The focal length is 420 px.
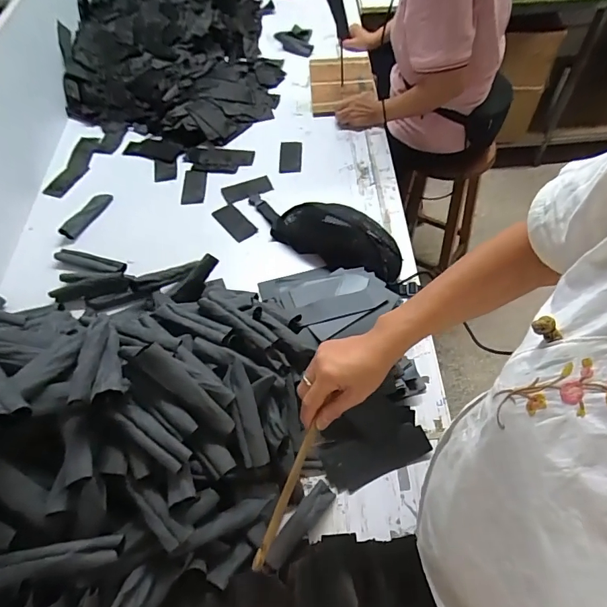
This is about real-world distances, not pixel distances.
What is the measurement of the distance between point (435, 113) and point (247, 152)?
51.6 centimetres

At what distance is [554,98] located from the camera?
198.9cm

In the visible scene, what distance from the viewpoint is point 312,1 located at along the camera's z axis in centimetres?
145.2

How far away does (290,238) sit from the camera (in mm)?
939

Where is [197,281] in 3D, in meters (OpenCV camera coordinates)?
(-0.198, -0.039, 0.815)

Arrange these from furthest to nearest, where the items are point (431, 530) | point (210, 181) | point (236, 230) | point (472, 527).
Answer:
point (210, 181)
point (236, 230)
point (431, 530)
point (472, 527)

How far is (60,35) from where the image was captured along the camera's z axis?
124.6cm

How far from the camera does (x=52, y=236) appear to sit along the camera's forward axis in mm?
1027

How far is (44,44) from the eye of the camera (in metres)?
1.208

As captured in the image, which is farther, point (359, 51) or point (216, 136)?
point (359, 51)

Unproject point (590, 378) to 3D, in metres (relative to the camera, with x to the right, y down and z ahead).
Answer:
(0.159, 0.042, 0.220)

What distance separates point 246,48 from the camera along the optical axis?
4.589 ft

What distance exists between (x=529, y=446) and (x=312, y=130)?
43.73 inches

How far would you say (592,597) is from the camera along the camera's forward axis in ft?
0.605

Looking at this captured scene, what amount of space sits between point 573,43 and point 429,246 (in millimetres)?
1071

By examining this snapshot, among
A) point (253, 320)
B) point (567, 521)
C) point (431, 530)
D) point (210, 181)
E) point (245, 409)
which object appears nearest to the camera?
point (567, 521)

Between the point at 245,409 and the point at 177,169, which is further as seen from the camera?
the point at 177,169

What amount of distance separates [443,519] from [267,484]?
333 mm

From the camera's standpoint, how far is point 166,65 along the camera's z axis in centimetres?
126.6

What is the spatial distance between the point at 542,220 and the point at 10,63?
4.279ft

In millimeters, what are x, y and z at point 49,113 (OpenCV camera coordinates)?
(-654, -487, 1183)

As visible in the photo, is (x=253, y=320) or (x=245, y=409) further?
(x=253, y=320)

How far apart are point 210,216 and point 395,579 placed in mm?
842
